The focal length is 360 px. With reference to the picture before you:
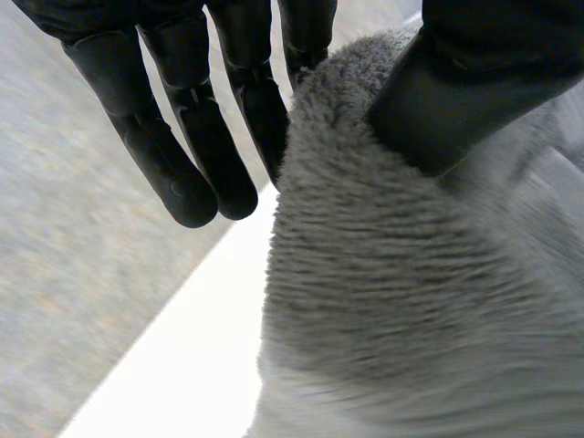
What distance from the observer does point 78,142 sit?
573mm

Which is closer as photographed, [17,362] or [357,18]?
[17,362]

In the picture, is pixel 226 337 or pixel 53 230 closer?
pixel 226 337

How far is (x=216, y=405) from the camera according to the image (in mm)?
384

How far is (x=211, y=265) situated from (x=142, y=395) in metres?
0.227

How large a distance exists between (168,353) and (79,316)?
0.603 feet

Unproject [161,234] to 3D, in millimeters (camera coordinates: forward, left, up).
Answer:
(641, 236, -22)

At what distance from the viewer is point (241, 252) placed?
0.598m

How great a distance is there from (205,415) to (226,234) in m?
0.357

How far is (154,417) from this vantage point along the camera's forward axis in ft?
1.454

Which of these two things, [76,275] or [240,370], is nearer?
[240,370]

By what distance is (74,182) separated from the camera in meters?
0.574

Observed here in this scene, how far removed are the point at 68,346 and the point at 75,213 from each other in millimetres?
221

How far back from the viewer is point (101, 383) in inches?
23.99

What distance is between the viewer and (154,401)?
0.467 metres

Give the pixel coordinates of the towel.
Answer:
(411, 301)

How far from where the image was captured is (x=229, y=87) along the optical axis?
26.82 inches

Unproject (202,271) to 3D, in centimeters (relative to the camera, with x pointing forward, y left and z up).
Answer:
(65.1, 16.5, -9.0)
